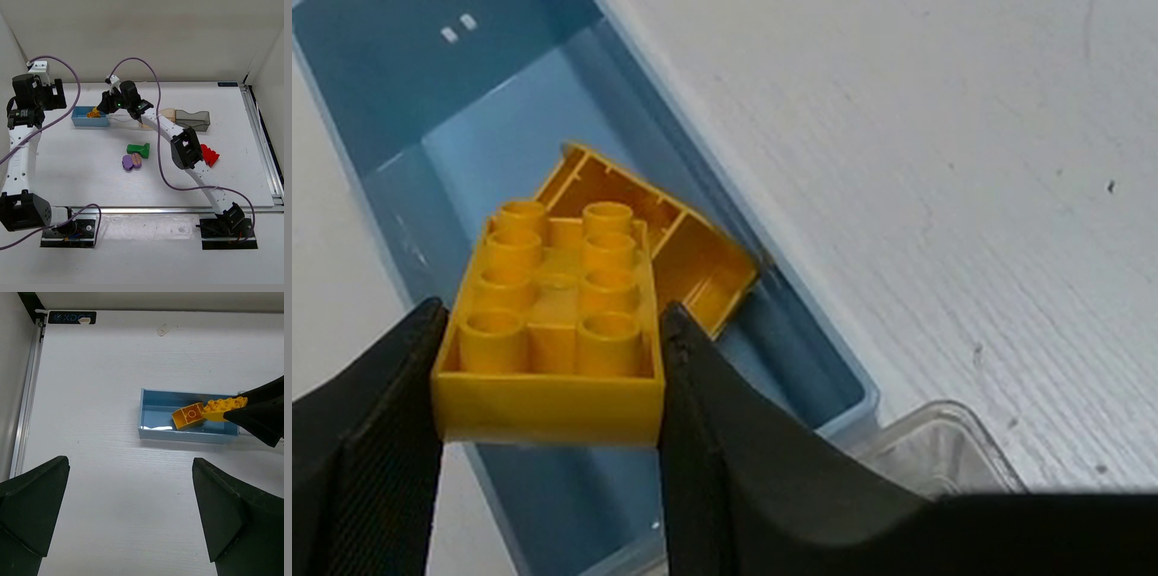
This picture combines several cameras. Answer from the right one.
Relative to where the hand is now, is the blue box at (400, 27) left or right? For the blue box at (400, 27), it's left.
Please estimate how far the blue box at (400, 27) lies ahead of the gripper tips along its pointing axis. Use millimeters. Approx. 129 millimeters.
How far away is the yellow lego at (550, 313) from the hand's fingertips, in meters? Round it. Around 0.01 meters to the yellow lego at (550, 313).
